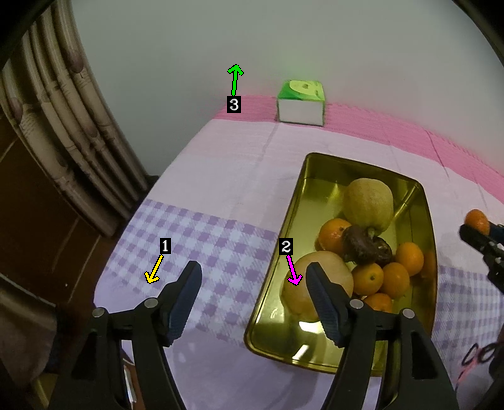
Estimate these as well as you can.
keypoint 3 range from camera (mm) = 400
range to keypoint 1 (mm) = 206
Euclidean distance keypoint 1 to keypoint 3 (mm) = 517
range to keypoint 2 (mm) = 151
